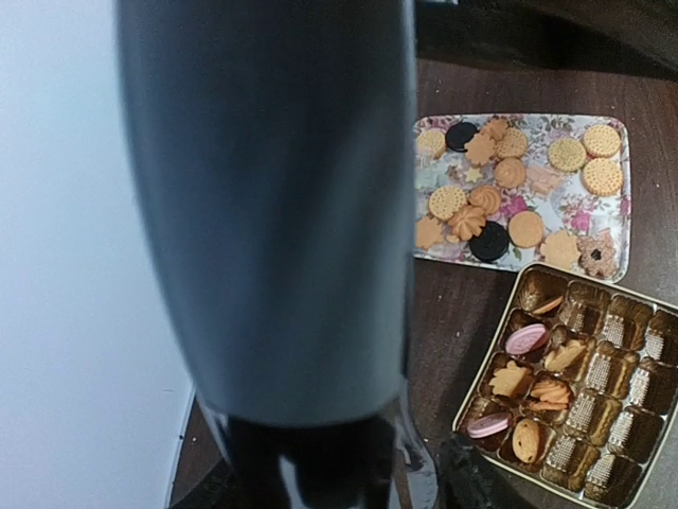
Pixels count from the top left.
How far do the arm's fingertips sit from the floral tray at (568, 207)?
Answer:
About 367 mm
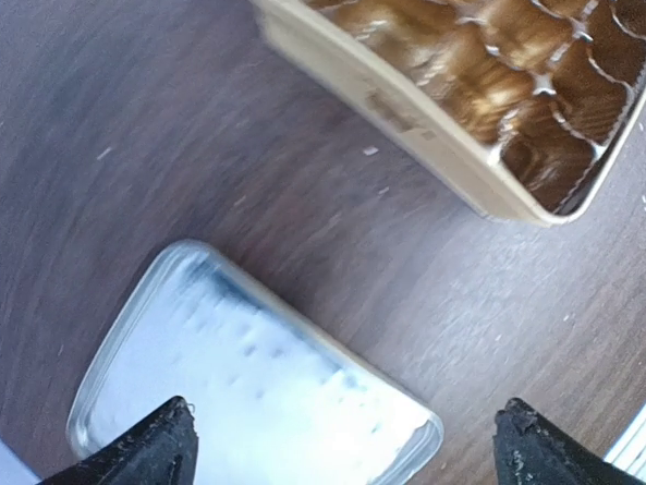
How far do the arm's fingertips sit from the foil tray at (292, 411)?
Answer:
About 109 mm
